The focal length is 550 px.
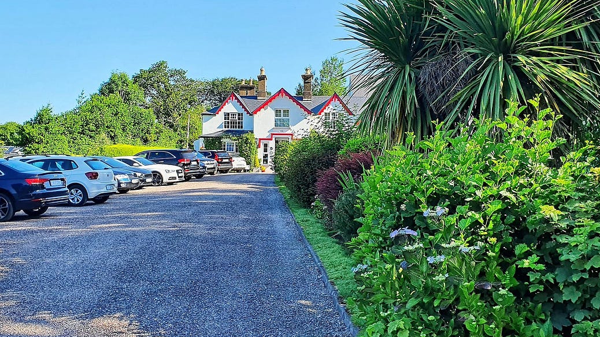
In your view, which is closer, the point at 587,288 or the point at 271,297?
the point at 587,288

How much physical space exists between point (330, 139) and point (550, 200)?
1027 cm

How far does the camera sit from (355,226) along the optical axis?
26.5ft

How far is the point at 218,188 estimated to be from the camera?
22596 millimetres

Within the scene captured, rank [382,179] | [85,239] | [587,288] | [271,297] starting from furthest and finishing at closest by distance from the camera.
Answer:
[85,239] > [271,297] > [382,179] > [587,288]

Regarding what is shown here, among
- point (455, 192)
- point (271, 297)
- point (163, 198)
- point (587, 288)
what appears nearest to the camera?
point (587, 288)

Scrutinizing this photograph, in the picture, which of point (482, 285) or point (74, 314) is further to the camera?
point (74, 314)

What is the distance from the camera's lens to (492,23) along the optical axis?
6520 millimetres

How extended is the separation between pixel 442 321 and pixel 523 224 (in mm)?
891

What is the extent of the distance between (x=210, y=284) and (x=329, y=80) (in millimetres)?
72937

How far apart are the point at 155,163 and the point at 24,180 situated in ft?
52.4

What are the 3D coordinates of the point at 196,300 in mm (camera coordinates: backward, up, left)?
(-6042, -1460, 1152)

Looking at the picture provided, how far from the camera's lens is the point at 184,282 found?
680cm

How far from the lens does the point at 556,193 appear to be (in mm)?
3894

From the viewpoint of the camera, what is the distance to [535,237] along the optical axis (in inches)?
151

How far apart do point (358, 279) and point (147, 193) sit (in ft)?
57.3

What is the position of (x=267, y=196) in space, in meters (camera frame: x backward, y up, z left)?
(-19.35, -0.99, 1.17)

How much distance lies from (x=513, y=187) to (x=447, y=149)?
1.10m

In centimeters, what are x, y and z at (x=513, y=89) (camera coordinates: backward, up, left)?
(-598, 85, -229)

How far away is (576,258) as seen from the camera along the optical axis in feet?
10.9

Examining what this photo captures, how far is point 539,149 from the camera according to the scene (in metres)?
4.02

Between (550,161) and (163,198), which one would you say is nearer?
(550,161)

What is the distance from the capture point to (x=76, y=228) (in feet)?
36.6
